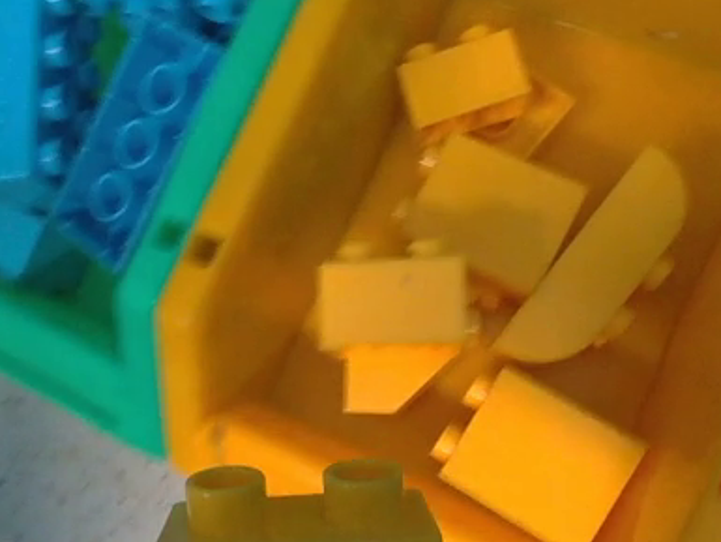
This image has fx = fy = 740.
Operator: Work out how far the spot at pixel (148, 537) is from the camera's viewpoint. Roughly is fine.
Robot: Roughly 22 centimeters.
Operator: For this image, determine the depth of the spot at pixel (40, 94). Roughly is fine.
Robot: Roughly 20 centimeters.
Operator: Tell me how far into the scene the spot at pixel (19, 87) sits, measured from the camera. Roughly is fine.
Robot: Roughly 20 centimeters.
Operator: In the actual world, the spot at pixel (40, 94) is how far from the spot at pixel (205, 227)? Roughly is fine.
Robot: Roughly 8 centimeters.
Operator: Which is the far one, the spot at pixel (351, 512) or the spot at pixel (14, 15)?
Robot: The spot at pixel (14, 15).
Operator: what depth is the spot at pixel (143, 173) at
Roughly is fine.
Robot: Roughly 19 centimeters.
Operator: I want to know how far the spot at pixel (205, 227) is from the camera. Roughly is fine.
Robot: Roughly 16 centimeters.
